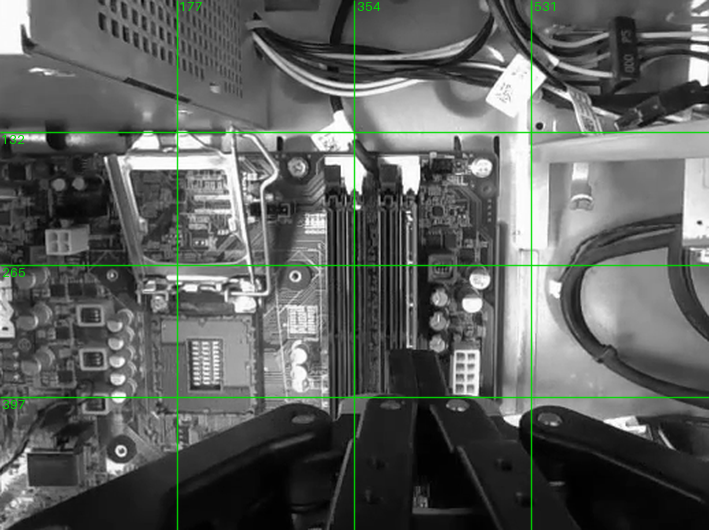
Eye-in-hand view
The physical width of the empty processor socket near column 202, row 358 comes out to 3.8 cm.
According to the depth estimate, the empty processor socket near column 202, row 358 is 22.1 cm from the camera.
